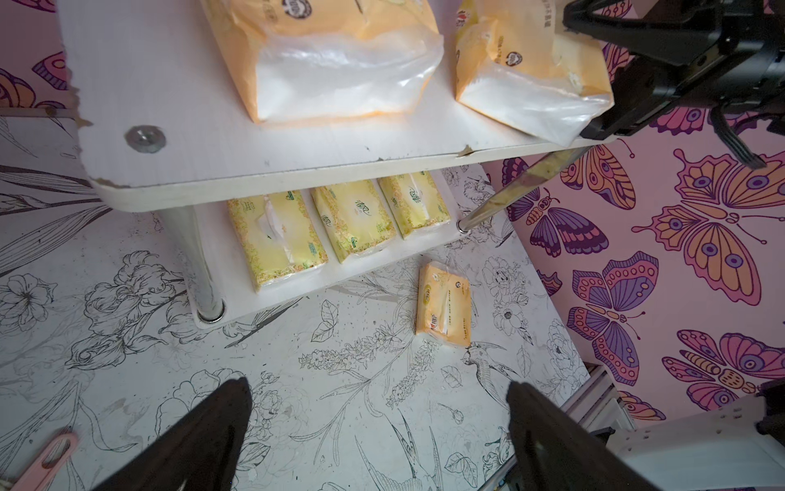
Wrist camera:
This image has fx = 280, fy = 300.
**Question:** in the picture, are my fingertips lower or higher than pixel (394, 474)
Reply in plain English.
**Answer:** In the picture, the fingertips appear higher than pixel (394, 474).

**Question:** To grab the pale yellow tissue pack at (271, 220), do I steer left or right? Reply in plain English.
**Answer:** From what I can see, left.

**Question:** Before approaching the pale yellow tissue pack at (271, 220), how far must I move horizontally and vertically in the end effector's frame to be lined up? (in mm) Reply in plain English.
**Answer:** Shift 140 millimetres to the left and 51 millimetres down.

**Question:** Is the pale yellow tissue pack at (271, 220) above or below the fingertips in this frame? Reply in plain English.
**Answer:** The pale yellow tissue pack at (271, 220) appears above the fingertips in the frame.

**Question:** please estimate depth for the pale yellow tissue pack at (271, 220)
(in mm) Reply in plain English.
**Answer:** Somewhere near 355 millimetres.

